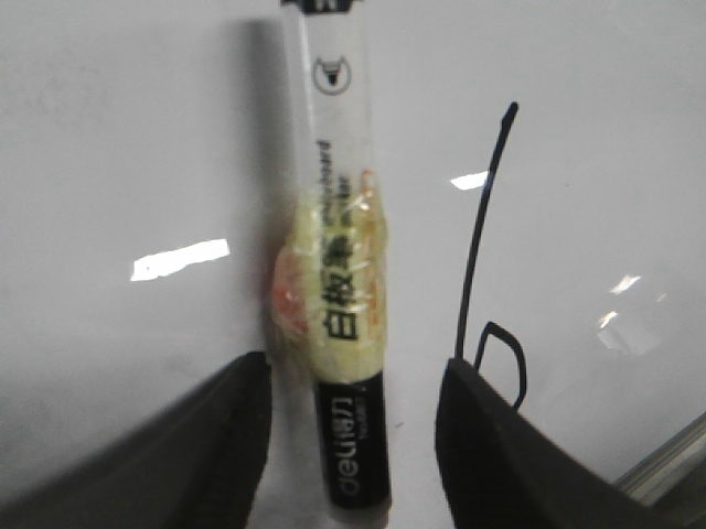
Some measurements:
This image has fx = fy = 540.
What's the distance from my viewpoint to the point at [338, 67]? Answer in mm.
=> approximately 98 mm
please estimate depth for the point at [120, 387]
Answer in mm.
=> approximately 106 mm
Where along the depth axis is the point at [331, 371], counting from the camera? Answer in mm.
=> approximately 105 mm
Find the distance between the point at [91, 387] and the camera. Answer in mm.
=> approximately 103 mm
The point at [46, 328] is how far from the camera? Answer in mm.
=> approximately 98 mm
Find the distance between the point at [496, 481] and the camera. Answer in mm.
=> approximately 91 mm
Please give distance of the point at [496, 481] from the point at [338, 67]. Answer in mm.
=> approximately 76 mm
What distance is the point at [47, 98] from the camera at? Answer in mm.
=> approximately 93 mm
